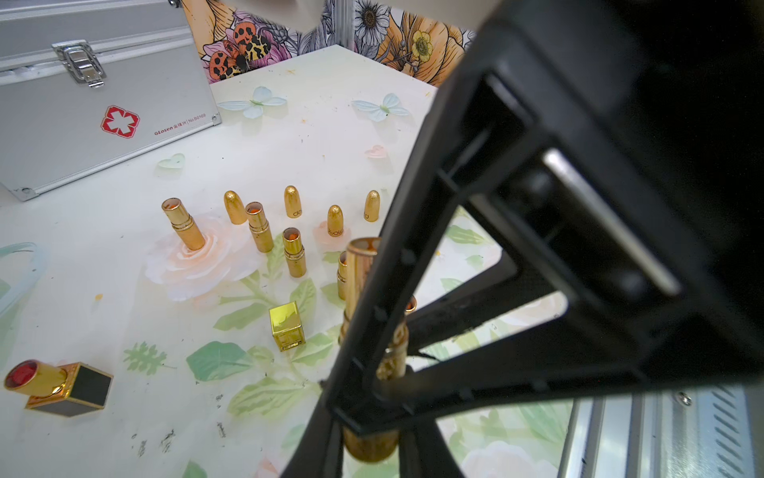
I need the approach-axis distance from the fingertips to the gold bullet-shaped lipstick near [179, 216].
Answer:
18 cm.
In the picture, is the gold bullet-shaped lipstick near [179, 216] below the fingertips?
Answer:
No.
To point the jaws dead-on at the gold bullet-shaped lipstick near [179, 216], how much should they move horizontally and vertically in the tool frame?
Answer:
Left by 19 cm, then down by 2 cm.
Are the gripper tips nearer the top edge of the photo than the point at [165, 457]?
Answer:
Yes.
